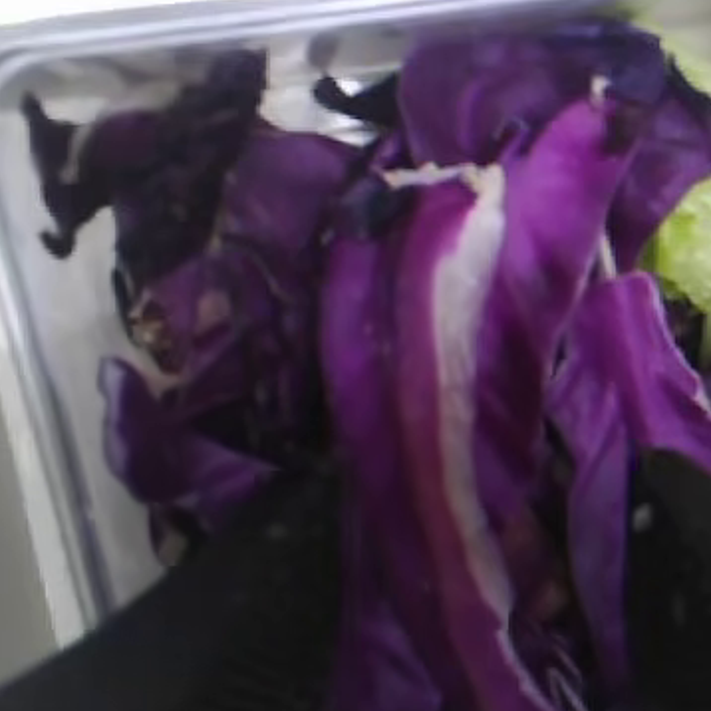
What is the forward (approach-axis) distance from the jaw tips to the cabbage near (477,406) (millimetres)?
19 mm along the approach axis.
